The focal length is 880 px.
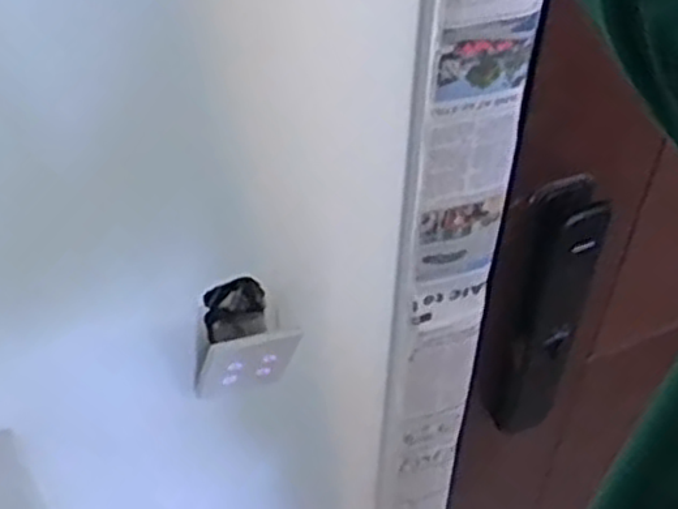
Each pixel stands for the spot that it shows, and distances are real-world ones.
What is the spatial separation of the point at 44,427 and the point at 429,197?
0.414m

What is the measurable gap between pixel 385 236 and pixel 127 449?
351 mm

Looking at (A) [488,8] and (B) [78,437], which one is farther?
(B) [78,437]

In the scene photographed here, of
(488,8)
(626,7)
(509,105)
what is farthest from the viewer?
(509,105)

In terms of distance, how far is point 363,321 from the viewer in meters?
1.015

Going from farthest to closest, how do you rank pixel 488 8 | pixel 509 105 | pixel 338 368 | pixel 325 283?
pixel 338 368
pixel 325 283
pixel 509 105
pixel 488 8

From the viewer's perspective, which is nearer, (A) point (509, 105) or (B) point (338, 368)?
(A) point (509, 105)

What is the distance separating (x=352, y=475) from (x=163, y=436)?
37.9 centimetres

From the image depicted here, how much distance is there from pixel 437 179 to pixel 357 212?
0.510 feet

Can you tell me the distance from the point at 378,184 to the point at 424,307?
139 millimetres

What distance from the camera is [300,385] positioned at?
3.435 ft

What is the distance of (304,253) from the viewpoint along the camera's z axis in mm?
929

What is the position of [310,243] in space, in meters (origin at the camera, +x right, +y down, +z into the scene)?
(-0.029, -0.012, 0.927)

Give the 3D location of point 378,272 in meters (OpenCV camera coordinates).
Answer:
(0.045, 0.020, 0.986)

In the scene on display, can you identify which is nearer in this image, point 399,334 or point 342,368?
point 399,334

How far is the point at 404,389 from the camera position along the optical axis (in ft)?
3.329

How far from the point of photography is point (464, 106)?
2.466 feet

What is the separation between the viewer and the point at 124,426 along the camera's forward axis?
88.8 centimetres

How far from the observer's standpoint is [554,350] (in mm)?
1001

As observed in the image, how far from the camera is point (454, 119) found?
2.490 feet

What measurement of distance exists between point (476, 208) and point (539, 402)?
15.55 inches

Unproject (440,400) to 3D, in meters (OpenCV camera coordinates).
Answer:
(0.122, 0.176, 1.056)

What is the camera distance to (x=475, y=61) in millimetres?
722
